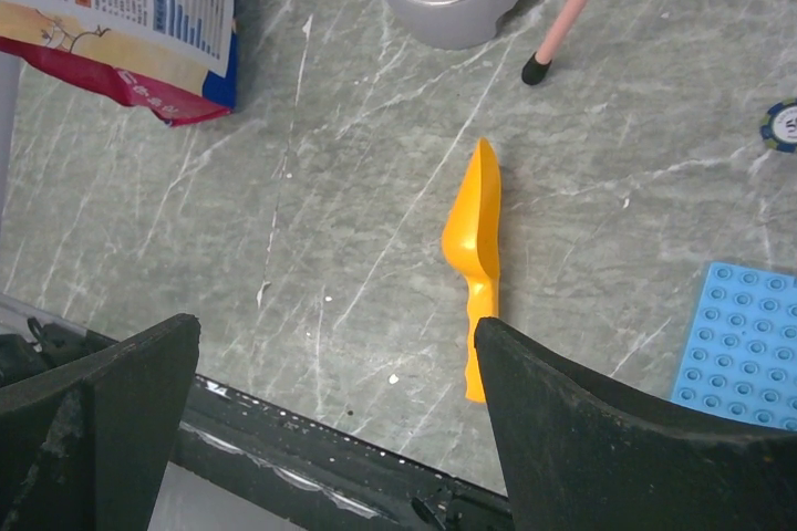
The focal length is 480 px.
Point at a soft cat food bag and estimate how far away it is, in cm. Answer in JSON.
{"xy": [140, 50], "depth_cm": 42.5}
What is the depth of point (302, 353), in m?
0.528
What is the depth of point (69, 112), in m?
0.684
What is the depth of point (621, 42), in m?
0.399
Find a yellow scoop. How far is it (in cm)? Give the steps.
Location: (469, 235)
Opposite edges: (468, 398), (472, 158)
Size in the image = sqrt((472 - 468)^2 + (398 - 158)^2) = 240 px
Physical size: about 21.1 cm
Distance = focal length * physical size / size in the image = 480 * 21.1 / 240 = 42.2 cm
